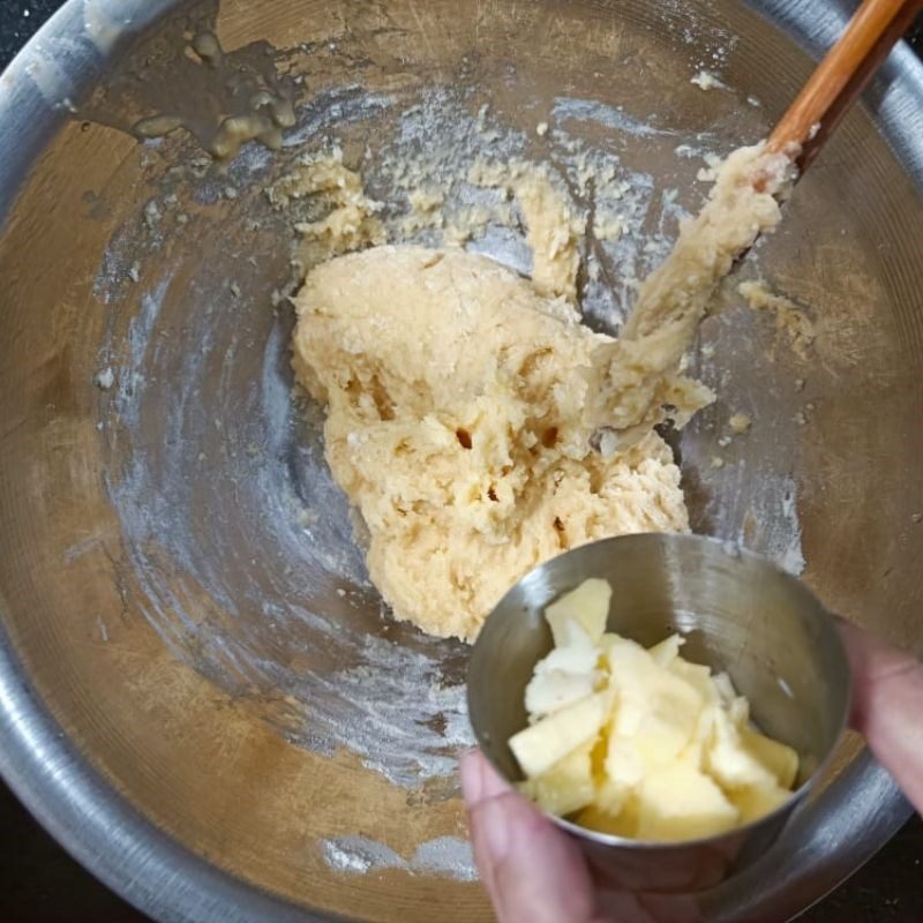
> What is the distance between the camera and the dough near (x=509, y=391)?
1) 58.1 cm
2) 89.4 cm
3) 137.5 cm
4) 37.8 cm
4)
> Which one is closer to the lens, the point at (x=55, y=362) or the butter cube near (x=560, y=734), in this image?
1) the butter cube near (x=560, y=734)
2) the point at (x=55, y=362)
1)
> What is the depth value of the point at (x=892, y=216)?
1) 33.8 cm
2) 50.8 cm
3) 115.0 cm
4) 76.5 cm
1)
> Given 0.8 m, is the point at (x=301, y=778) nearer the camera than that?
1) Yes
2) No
1)
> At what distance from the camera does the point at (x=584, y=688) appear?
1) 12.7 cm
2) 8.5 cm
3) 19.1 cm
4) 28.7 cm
4)
